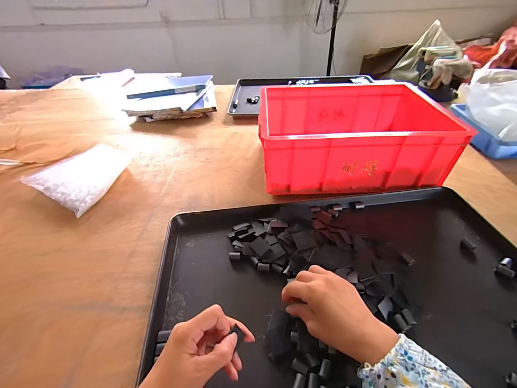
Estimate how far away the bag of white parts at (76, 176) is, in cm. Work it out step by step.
Edge pixels: (21, 181), (131, 158)
True span: about 29.3 cm
Apparent span = sqrt((131 - 21)^2 + (181 - 158)^2) = 112 px
Focal length: about 250 px
Distance = focal length * true span / apparent span = 250 * 29.3 / 112 = 65.4 cm
